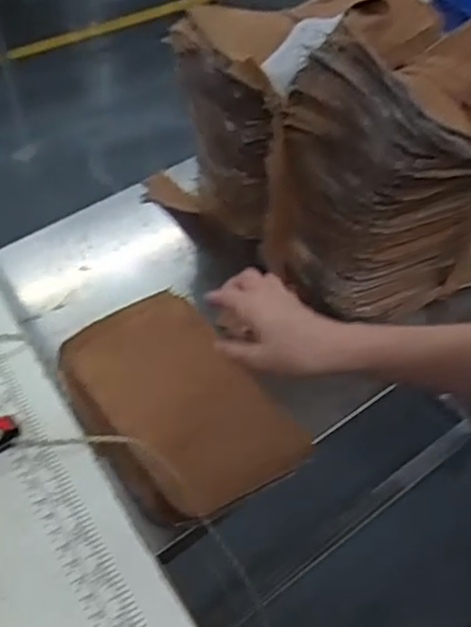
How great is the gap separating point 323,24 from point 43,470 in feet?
1.957

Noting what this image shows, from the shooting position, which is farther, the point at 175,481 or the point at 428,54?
the point at 428,54

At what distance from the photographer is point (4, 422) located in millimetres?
357

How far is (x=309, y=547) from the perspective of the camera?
3.232 ft

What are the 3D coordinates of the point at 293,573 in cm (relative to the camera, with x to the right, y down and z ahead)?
(8.4, 37.1, 94.5)

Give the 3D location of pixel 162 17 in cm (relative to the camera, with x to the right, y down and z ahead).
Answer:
(-28.0, -108.5, 272.7)

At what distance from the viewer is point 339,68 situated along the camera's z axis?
2.160 feet

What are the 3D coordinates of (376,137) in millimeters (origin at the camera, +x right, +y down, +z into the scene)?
(120, -148, 631)

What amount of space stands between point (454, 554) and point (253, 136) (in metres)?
0.585

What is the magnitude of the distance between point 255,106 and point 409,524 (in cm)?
59.4

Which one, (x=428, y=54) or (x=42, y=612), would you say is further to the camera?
(x=428, y=54)

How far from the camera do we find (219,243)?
869 millimetres

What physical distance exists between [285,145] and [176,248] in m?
0.212

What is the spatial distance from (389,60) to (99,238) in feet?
1.272

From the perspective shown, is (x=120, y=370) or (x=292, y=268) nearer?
(x=120, y=370)

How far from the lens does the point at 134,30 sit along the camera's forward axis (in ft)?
8.299

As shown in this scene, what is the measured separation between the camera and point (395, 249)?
72.7 cm

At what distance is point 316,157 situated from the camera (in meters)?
0.692

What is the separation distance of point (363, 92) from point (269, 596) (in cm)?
64.7

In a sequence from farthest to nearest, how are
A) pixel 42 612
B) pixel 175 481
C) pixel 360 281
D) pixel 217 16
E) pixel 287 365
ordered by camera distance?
1. pixel 217 16
2. pixel 360 281
3. pixel 175 481
4. pixel 287 365
5. pixel 42 612

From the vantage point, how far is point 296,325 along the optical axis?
0.528 m

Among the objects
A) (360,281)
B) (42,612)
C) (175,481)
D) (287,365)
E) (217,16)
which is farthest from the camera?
(217,16)

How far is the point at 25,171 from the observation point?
191.6 centimetres
